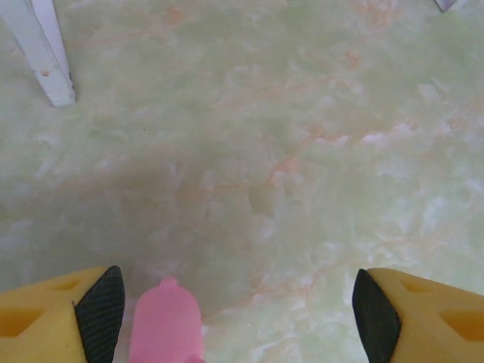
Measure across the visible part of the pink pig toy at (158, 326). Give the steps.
Actual span ≈ 2.8 cm
Edges: (133, 326), (201, 326)
Span in the image = 201 - 133 = 68 px
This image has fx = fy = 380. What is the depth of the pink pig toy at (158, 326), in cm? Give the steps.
Depth = focal length · actual span / span in the image = 380 · 2.8 / 68 = 15.6 cm
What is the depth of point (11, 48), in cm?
21.9
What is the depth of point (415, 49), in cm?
26.9
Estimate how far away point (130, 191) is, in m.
0.198
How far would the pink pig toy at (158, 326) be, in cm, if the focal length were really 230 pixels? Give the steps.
Depth = focal length · actual span / span in the image = 230 · 2.8 / 68 = 9.5 cm
